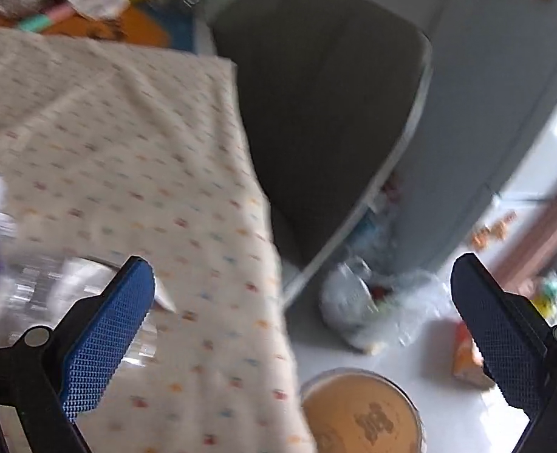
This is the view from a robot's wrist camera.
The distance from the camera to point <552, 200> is 1.024 metres.
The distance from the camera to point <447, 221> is 1.037 metres.
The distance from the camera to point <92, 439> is 0.170 metres.
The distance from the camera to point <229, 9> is 0.682 metres.
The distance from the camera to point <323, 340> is 1.123 metres.
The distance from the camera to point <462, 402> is 1.069 metres.
